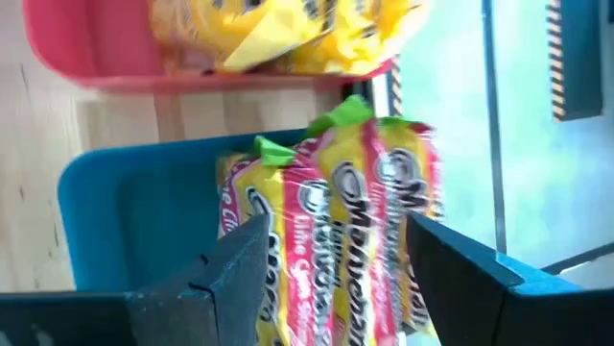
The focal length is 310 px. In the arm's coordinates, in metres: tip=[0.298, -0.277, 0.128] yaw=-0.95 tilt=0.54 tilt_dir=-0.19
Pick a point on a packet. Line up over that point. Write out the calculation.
Packet: pixel (275, 187)
Spot straight below the gripper: (311, 216)
Gap right in the image ≈ -0.016 m
Gap up in the image ≈ 0.012 m
Image right, in the arm's axes = (cos(yaw), sin(yaw)) = (cos(-0.95), sin(-0.95)) = (0.582, -0.813)
Image up, in the arm's axes = (-sin(yaw), cos(yaw)) = (0.813, 0.582)
Move = gap right × image right + gap up × image up = -0.016 × (0.582, -0.813) + 0.012 × (0.813, 0.582) = (0.000, 0.020) m
New position = tip + move = (0.298, -0.277) + (0.000, 0.020) = (0.298, -0.257) m
Distance to move = √(0.000² + 0.020²) = 0.02000 m
Already lined up (within 0.02 m)? 0.02000 ≥ 0.02, so no
